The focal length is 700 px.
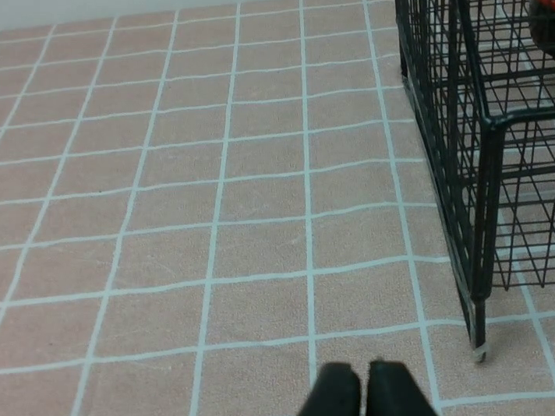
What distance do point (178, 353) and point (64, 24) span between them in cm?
37.3

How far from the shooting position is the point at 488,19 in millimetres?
479

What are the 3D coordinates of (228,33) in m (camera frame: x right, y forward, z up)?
(-0.036, 0.538, 0.130)

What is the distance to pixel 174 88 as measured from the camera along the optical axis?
486mm

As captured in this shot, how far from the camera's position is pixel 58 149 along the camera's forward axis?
1.475 ft

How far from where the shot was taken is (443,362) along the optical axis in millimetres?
280

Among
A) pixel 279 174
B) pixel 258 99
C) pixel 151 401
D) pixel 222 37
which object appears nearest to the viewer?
pixel 151 401

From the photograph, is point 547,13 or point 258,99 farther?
point 258,99

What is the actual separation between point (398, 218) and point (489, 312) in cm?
7.5

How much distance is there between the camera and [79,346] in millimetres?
321

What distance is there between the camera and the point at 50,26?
592mm

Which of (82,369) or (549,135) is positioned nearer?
(82,369)

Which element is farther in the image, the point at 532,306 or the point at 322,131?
the point at 322,131

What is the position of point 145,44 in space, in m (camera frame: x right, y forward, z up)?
(-0.097, 0.544, 0.121)

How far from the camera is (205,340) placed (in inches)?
12.27

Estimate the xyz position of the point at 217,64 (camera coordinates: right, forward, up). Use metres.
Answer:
(-0.041, 0.504, 0.100)

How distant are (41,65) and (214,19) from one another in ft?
0.430

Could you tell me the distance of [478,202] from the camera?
22.9 cm

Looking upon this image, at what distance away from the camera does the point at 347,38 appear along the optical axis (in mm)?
505

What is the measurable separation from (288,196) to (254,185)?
2.3 centimetres

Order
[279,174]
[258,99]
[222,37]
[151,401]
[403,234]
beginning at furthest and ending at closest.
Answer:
[222,37], [258,99], [279,174], [403,234], [151,401]

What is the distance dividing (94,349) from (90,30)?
33.1 centimetres

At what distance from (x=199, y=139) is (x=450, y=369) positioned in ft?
0.734
